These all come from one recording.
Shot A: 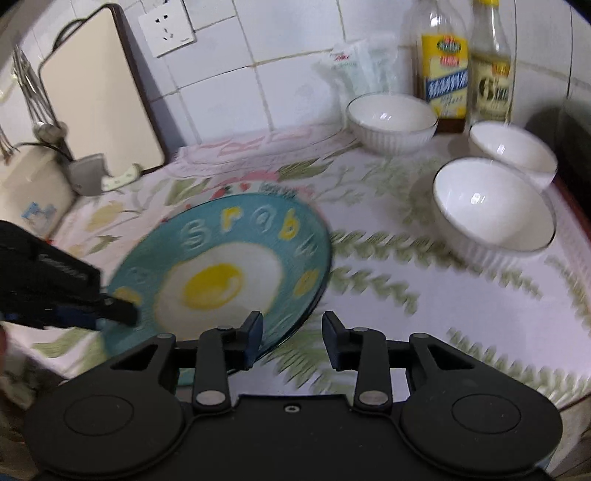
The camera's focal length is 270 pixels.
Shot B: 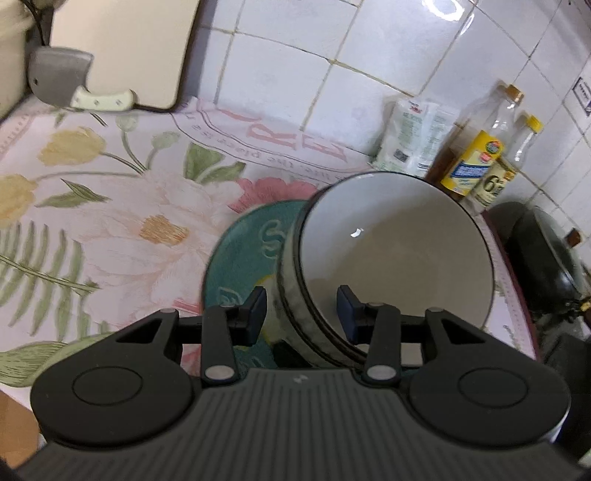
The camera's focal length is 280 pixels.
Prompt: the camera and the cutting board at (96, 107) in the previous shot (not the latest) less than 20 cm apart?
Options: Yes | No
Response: No

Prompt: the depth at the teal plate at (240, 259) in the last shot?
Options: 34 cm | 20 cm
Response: 20 cm

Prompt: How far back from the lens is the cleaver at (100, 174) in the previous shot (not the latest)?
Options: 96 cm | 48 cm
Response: 48 cm

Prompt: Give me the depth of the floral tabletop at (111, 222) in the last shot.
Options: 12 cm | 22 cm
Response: 22 cm

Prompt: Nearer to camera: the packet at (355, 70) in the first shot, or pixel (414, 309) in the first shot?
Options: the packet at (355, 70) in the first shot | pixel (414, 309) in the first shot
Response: pixel (414, 309) in the first shot

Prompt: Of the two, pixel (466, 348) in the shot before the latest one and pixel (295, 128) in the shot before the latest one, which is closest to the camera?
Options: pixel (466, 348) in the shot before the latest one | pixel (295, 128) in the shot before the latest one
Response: pixel (466, 348) in the shot before the latest one

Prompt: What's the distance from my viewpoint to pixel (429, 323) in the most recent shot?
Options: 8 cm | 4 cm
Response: 8 cm

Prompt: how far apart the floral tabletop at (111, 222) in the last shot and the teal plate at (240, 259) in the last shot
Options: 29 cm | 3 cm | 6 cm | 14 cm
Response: 14 cm

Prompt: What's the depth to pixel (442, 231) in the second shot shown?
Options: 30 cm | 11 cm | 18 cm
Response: 18 cm

